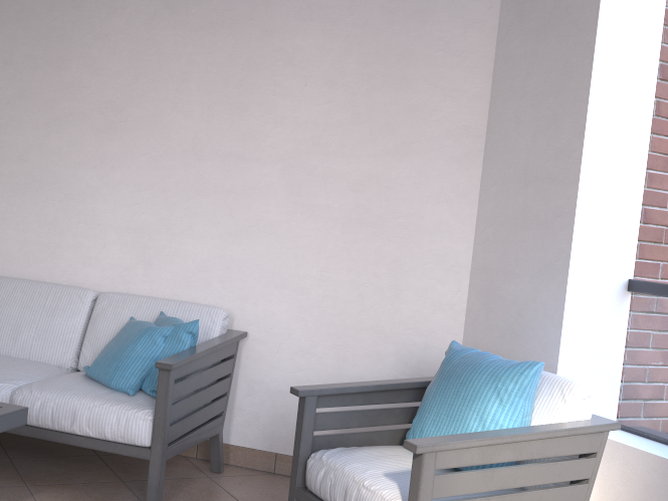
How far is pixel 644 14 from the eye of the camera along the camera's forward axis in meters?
3.52

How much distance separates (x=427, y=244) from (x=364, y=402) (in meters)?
0.93

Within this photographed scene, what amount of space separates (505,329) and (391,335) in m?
0.56

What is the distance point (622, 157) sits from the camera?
352 centimetres

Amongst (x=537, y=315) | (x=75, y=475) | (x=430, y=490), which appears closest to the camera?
(x=430, y=490)

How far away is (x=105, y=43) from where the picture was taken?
4406 millimetres

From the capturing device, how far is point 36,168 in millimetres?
4507

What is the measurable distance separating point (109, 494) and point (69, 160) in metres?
1.73

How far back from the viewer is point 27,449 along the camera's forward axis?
4119 millimetres

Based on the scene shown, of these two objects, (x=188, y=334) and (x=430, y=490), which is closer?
(x=430, y=490)

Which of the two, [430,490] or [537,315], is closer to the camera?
[430,490]

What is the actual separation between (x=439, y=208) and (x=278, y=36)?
3.64 feet

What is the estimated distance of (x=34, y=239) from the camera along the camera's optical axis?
14.8 feet

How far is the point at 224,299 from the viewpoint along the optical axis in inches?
167

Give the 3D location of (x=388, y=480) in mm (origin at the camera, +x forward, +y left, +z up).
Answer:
(2832, -172, -731)

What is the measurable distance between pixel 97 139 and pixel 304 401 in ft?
6.47

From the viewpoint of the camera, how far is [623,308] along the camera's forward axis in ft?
11.8

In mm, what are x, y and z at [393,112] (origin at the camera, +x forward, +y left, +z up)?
(4026, -267, 621)

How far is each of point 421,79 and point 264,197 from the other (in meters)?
0.90

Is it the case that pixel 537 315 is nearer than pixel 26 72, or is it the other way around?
pixel 537 315

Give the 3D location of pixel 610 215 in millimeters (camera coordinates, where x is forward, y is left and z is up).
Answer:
(3511, -1080, 138)

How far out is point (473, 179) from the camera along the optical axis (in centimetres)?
393

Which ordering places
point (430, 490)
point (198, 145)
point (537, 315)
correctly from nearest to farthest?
point (430, 490)
point (537, 315)
point (198, 145)
